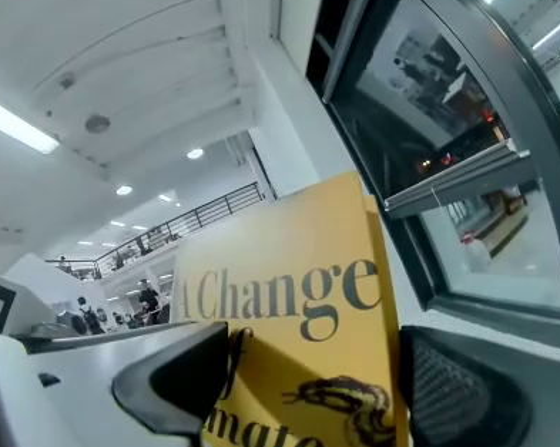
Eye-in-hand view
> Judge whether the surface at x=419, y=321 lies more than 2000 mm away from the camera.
No
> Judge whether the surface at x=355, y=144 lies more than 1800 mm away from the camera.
No
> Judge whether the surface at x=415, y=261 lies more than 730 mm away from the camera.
Yes
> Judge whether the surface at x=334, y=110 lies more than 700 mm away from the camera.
Yes
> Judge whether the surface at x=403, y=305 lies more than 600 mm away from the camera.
Yes
